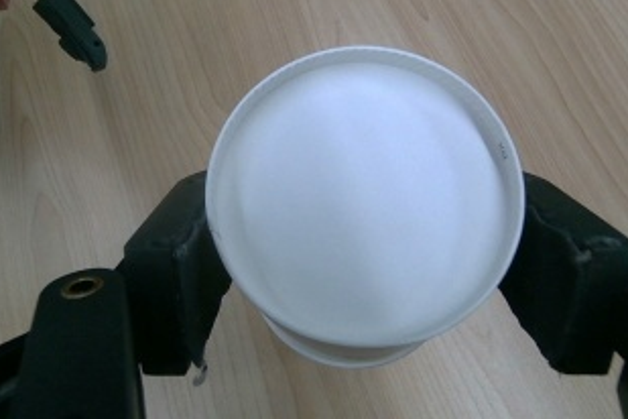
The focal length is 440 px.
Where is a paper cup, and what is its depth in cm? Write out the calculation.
Position in the image: (366, 180)
Edge pixels: (273, 75), (458, 323)
Apparent size = √((458 - 273)² + (323 - 75)²) = 309 px
Actual size ≈ 5.0 cm
Distance from the camera = focal length · actual size / apparent size = 440 · 5.0 / 309 = 7.1 cm
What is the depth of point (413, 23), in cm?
30.6
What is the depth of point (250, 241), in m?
0.07
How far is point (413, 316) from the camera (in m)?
0.07
